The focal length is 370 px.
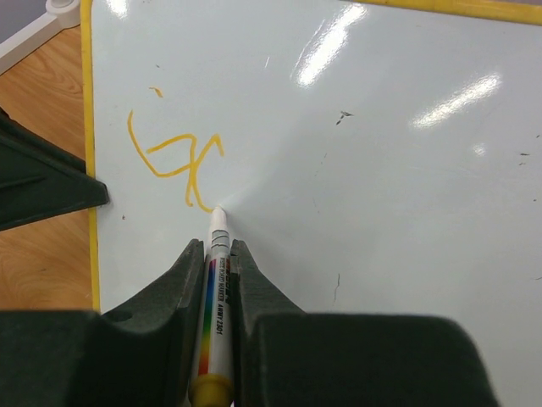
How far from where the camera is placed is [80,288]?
1.101 feet

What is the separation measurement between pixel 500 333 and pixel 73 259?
0.350 m

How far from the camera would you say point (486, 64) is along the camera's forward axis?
0.472 ft

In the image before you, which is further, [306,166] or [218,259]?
[306,166]

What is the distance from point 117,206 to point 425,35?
17.7cm

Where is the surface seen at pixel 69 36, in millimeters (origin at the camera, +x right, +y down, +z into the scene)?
(-304, -252, 517)

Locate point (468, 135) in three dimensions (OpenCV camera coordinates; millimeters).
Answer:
(79, -28, 155)

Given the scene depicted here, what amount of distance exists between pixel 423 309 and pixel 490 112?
9.8cm

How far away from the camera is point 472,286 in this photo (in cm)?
17.9

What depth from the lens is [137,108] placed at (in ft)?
0.589

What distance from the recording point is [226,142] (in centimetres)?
18.1

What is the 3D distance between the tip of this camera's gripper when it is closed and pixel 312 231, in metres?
0.059

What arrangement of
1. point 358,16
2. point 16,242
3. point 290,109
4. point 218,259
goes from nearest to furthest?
point 218,259
point 358,16
point 290,109
point 16,242

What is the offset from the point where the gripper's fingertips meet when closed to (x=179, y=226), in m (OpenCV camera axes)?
(-0.032, -0.005, 0.059)

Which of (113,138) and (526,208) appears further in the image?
(113,138)

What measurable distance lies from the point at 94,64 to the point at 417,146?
156 millimetres

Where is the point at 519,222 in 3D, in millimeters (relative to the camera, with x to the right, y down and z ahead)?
(104, 8, 164)

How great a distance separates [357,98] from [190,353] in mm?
122

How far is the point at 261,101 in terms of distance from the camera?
16.9 centimetres

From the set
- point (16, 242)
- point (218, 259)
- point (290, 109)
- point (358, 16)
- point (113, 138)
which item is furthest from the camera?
point (16, 242)

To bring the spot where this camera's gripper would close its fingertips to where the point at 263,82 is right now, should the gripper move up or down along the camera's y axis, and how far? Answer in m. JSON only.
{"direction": "up", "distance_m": 0.073}

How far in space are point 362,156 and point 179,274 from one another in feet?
0.334

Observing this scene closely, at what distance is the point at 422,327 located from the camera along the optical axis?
1.41 inches

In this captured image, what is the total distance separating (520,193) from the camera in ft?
0.523

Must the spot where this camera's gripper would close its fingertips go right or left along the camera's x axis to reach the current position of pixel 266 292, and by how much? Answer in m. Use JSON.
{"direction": "right", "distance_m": 0.020}

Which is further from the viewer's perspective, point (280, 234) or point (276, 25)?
point (280, 234)

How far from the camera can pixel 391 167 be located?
0.167 m
